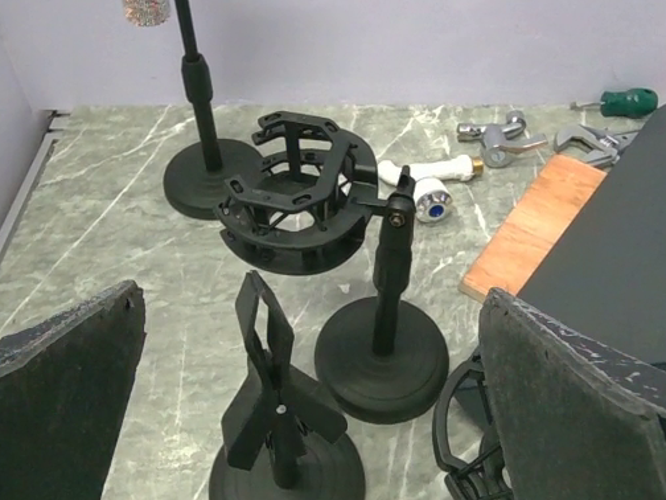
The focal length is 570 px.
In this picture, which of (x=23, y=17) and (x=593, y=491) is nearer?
(x=593, y=491)

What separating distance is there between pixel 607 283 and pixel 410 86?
0.385m

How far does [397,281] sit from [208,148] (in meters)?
0.279

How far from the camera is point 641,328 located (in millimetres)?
301

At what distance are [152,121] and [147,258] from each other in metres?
0.209

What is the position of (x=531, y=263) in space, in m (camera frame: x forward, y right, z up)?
(0.522, 0.182, -0.012)

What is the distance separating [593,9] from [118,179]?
1.787 ft

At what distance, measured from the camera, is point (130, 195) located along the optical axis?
0.593 m

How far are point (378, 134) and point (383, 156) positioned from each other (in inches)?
1.56

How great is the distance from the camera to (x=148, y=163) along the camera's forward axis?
2.047 ft

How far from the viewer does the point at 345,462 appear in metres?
0.414

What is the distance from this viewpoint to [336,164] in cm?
32.4

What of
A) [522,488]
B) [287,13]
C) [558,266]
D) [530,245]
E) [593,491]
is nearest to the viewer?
[593,491]

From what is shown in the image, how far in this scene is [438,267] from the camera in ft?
1.759

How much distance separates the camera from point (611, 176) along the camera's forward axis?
1.818 ft

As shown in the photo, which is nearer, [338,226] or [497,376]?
[497,376]

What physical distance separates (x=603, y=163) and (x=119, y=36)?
55.1 centimetres

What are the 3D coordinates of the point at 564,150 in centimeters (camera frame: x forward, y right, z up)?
(63.6, 26.1, 11.3)

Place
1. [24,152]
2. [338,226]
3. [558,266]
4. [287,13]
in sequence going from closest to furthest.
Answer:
1. [338,226]
2. [558,266]
3. [287,13]
4. [24,152]

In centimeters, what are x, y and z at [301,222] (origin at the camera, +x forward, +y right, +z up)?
(32.2, -1.7, 1.5)

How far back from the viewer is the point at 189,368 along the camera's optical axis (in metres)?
0.472

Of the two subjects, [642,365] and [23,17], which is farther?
[23,17]

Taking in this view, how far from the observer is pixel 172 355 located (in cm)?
47.8
